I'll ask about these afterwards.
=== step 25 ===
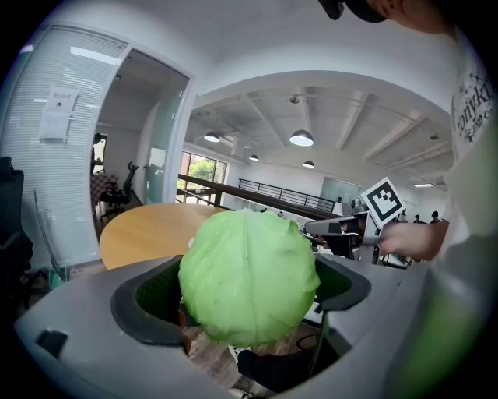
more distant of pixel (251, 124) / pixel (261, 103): pixel (251, 124)
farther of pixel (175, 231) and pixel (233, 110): pixel (233, 110)
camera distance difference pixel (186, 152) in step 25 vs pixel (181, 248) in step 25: 4.44 meters
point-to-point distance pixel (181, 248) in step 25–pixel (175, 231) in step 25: 0.17 meters
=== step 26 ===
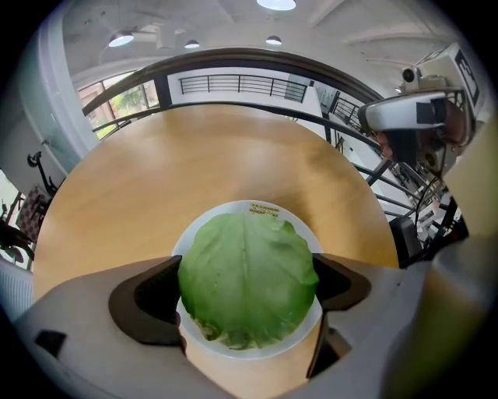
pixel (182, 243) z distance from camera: 0.11 meters
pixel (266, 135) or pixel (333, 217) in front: pixel (333, 217)
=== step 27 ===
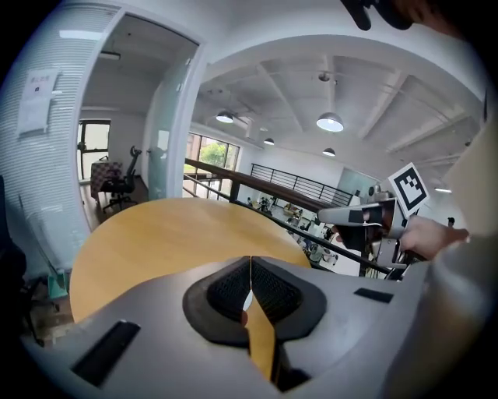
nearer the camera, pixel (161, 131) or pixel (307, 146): pixel (161, 131)
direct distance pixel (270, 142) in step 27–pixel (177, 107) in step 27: 5.53 meters
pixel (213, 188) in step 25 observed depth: 1.25 meters
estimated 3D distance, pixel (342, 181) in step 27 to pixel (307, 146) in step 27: 2.52 meters
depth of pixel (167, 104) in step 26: 0.42 meters
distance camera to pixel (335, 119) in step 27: 1.45 meters
